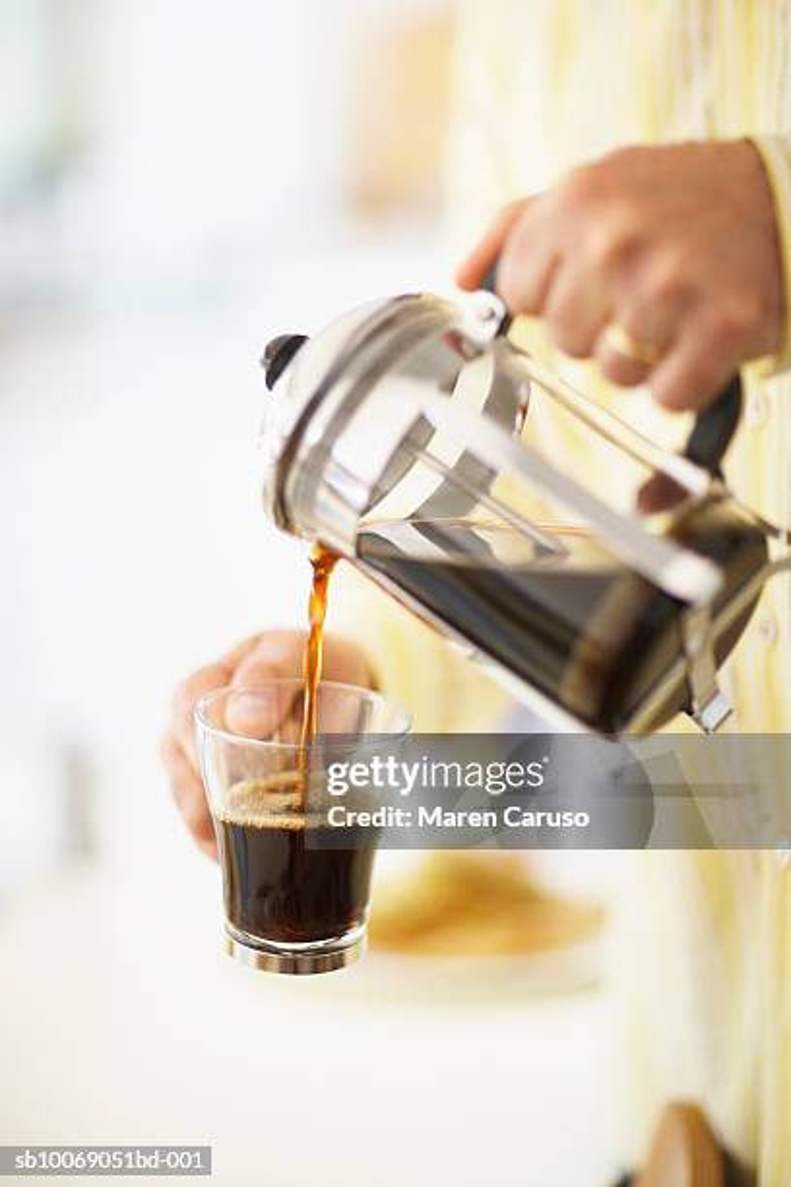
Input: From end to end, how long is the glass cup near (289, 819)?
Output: 0.102 m
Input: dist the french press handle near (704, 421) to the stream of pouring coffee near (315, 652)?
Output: 0.171 m
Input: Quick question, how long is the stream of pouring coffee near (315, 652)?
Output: 0.087 m
